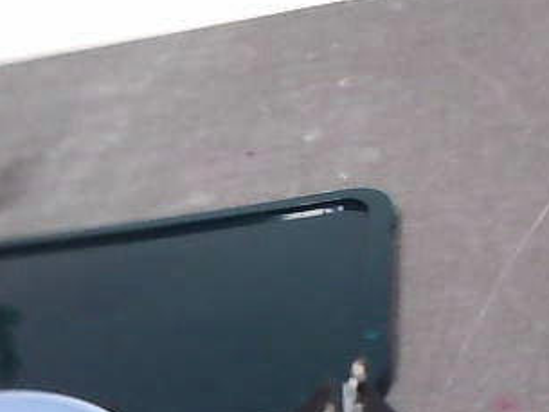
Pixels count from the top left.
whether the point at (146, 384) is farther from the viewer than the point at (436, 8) No.
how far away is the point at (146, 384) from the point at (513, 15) That's roughly 41.3 centimeters.
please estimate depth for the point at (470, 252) Roughly 36.2 centimeters.
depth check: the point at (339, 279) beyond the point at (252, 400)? Yes.
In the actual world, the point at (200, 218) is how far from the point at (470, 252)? Roughly 15.5 centimeters.
